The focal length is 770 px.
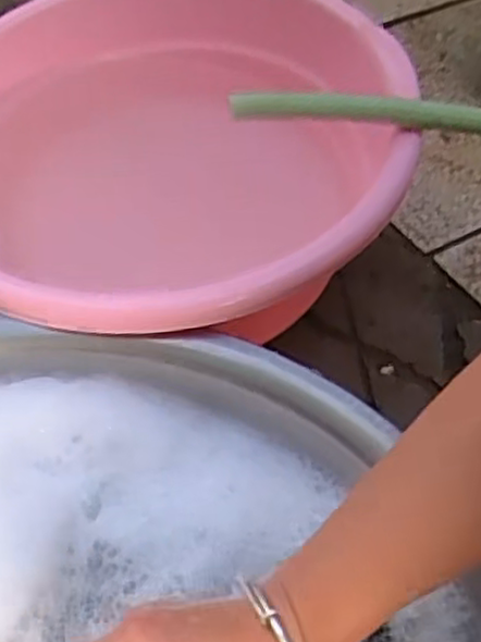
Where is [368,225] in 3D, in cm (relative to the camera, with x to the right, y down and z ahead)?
(8.4, -6.3, 51.6)

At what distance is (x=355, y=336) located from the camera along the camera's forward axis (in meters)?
0.654

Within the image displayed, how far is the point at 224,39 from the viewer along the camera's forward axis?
74.5 centimetres

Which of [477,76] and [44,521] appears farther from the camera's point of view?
[477,76]

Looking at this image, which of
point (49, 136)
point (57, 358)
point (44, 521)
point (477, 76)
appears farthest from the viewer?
point (477, 76)

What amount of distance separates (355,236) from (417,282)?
0.193 m

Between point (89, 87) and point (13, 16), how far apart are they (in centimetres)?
9.5

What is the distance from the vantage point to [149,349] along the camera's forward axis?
50.0 cm

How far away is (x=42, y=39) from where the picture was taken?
72.0 cm

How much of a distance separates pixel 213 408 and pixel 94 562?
0.122 metres

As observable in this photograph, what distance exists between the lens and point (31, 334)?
1.631 feet

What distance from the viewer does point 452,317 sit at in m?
0.677

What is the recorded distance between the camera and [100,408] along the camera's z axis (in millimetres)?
489

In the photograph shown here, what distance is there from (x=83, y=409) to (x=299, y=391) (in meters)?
0.139

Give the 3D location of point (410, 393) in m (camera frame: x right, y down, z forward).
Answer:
(0.141, 0.061, 0.645)

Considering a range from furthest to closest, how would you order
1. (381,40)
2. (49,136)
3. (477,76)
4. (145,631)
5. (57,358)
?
(477,76), (49,136), (381,40), (57,358), (145,631)

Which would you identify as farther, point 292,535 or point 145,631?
point 292,535

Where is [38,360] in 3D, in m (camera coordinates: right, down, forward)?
(-0.133, 0.026, 0.496)

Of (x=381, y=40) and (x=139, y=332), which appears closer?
(x=139, y=332)

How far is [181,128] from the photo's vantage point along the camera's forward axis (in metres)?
0.799

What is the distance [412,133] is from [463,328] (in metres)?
0.194

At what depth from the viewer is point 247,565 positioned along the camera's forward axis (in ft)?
1.482

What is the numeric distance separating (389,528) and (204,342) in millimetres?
199
